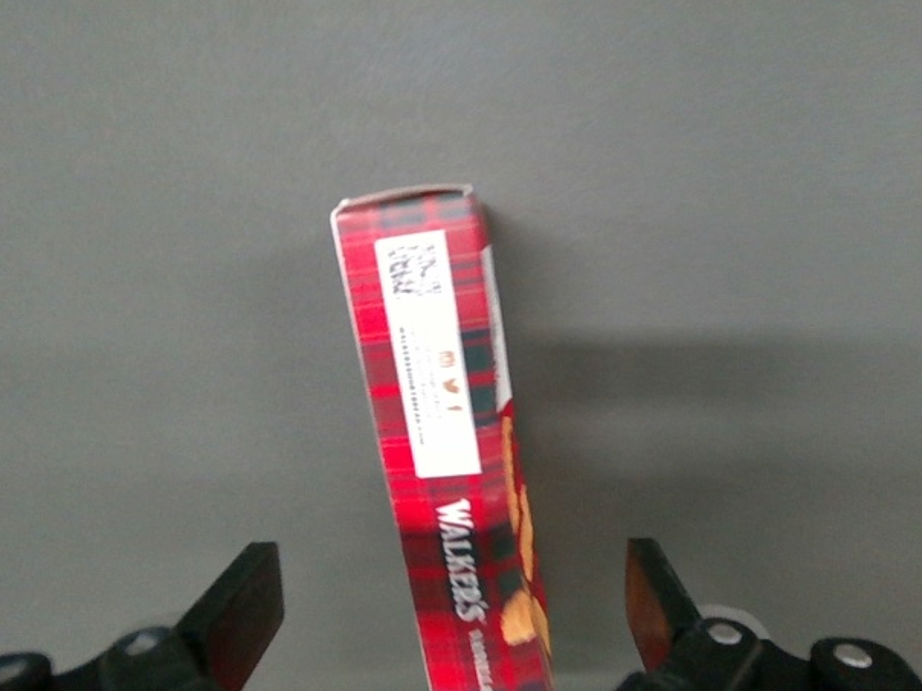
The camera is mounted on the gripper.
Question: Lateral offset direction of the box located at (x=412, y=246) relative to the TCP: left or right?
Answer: left

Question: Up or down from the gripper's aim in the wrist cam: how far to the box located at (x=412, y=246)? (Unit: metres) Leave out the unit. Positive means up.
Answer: 0.081

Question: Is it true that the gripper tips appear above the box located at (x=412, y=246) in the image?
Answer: no

